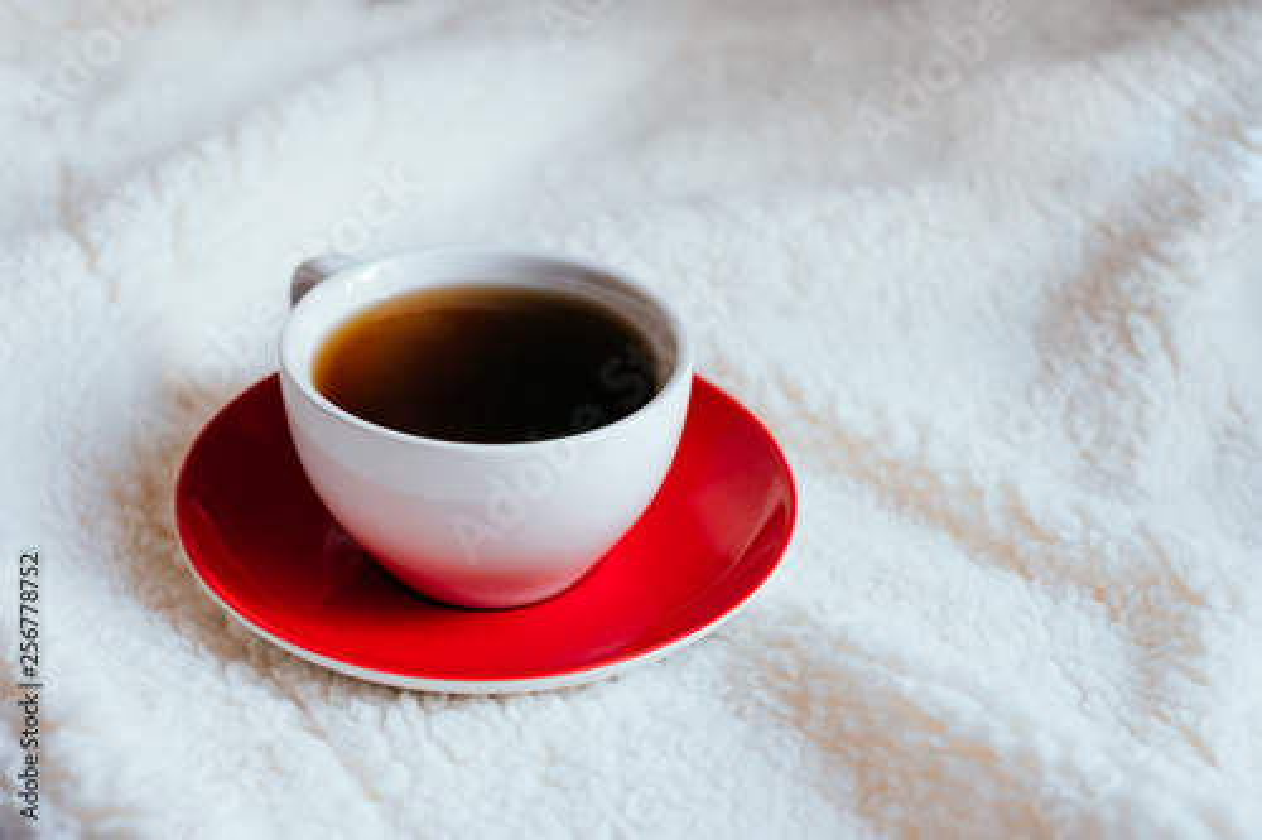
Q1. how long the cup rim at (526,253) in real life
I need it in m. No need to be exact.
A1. 0.10

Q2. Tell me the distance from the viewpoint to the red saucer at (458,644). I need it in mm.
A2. 538

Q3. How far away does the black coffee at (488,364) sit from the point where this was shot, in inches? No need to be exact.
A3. 22

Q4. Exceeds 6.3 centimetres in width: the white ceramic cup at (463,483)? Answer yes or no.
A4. yes

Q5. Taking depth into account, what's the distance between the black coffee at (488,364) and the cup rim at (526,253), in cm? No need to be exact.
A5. 4

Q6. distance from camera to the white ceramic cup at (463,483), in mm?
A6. 514

